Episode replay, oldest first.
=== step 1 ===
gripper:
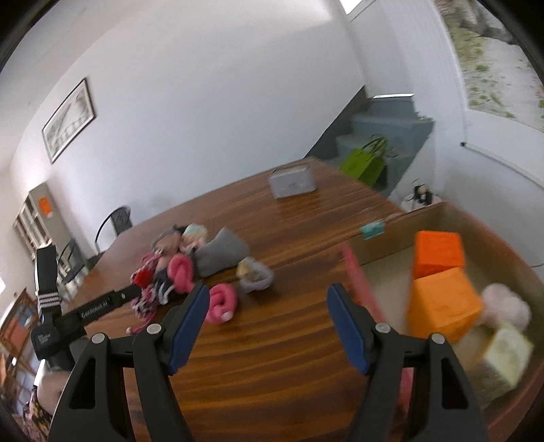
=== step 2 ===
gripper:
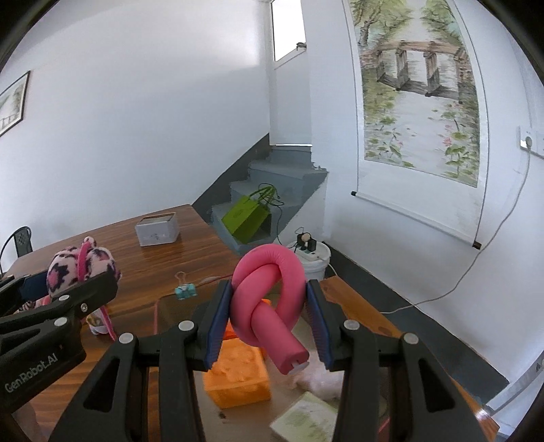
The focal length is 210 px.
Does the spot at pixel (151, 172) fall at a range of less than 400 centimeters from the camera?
yes
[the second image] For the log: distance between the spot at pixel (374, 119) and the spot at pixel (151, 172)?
177.6 centimeters
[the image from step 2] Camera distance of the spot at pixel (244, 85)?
166.6 centimeters
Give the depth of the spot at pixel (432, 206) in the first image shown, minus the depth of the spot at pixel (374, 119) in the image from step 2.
-63.9 centimeters
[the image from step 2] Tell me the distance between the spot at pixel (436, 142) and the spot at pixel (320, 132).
81.8 centimeters
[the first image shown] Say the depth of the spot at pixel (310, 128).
174.3 centimeters
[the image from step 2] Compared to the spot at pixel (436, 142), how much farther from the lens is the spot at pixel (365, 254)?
56.4 centimeters
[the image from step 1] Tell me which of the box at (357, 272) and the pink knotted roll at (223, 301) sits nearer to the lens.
the box
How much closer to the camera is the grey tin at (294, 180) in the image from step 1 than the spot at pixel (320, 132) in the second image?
77.2 centimeters
